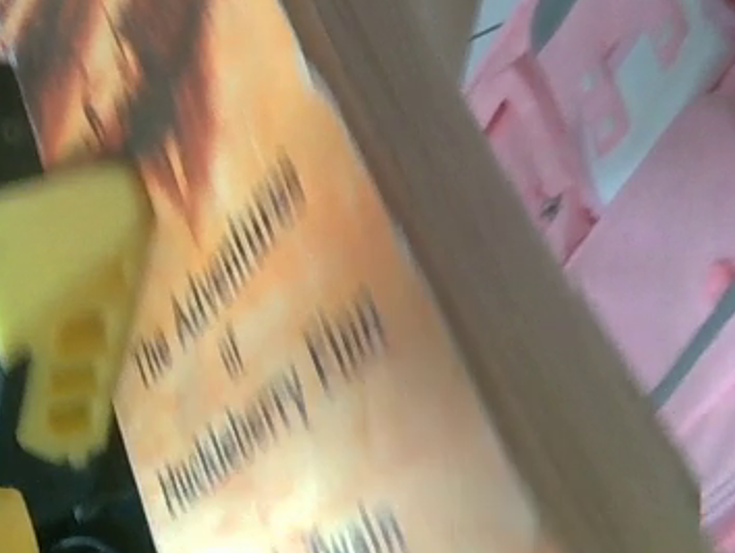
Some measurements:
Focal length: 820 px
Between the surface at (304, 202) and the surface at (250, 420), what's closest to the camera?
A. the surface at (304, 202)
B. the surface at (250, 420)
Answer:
A. the surface at (304, 202)
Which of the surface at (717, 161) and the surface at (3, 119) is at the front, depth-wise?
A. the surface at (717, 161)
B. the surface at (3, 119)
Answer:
B. the surface at (3, 119)
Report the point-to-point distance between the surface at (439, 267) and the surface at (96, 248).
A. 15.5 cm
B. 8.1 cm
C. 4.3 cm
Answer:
B. 8.1 cm
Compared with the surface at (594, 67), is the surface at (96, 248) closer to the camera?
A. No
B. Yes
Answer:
B. Yes
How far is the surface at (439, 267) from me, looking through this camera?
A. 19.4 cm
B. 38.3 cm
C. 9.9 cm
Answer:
C. 9.9 cm
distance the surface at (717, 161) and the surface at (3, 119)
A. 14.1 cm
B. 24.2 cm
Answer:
B. 24.2 cm
